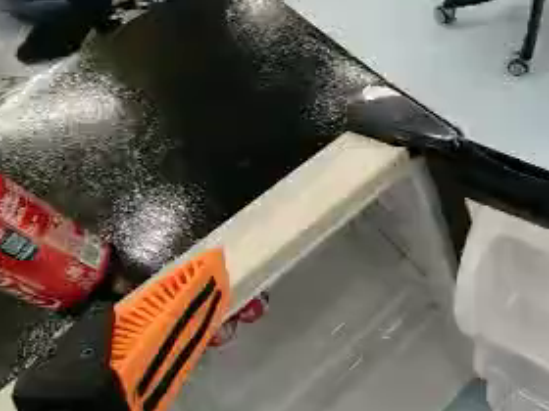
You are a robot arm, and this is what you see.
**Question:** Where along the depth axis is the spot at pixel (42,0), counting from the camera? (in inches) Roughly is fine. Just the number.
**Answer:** 106

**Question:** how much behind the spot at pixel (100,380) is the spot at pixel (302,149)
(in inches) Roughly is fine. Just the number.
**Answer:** 9

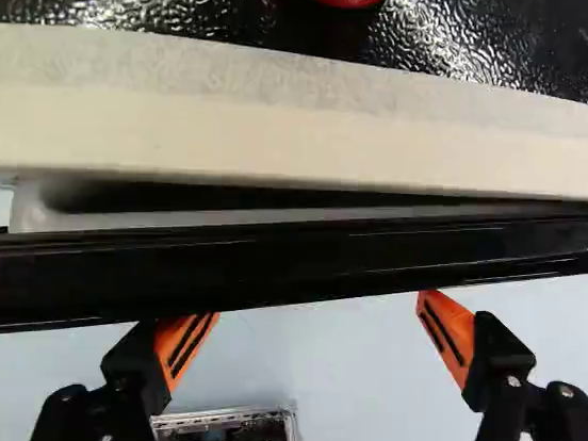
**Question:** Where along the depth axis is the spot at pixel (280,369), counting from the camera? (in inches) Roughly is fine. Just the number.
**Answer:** 35

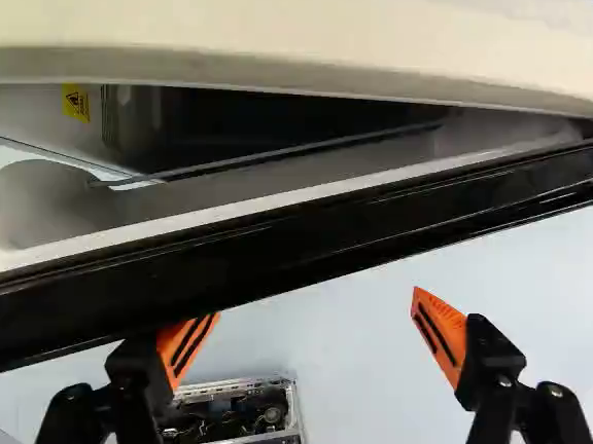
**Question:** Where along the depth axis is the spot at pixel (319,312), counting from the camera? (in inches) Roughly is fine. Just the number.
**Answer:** 36

